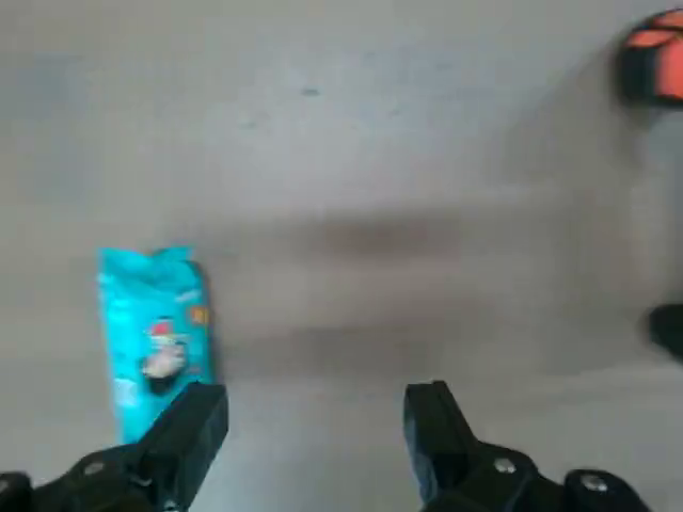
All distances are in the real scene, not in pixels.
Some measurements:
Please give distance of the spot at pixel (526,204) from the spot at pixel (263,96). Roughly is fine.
The distance is about 17 cm.

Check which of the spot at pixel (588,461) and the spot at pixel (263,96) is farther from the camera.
Farther: the spot at pixel (588,461)

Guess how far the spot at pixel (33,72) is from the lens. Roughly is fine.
That's 24 cm.

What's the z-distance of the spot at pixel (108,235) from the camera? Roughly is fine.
About 25 cm from the camera.

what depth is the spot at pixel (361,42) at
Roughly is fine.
I'd estimate 23 cm.

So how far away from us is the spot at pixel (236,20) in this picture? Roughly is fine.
Depth: 23 cm.

